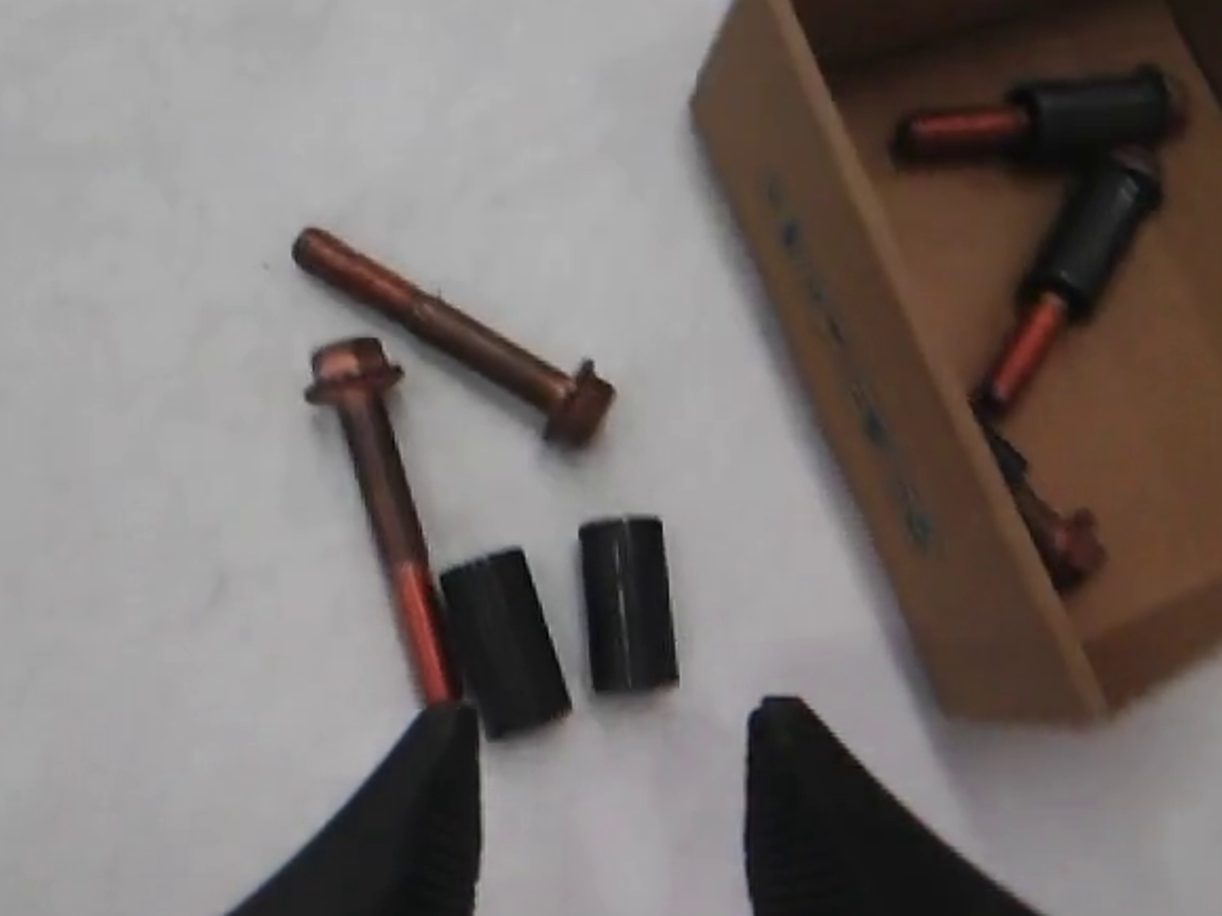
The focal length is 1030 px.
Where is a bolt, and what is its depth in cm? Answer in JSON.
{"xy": [575, 402], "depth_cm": 21.5}
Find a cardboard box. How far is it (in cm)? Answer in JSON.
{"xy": [893, 269], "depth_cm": 18.9}
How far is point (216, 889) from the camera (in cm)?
19.8
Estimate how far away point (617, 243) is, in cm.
24.0
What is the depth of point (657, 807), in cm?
21.6
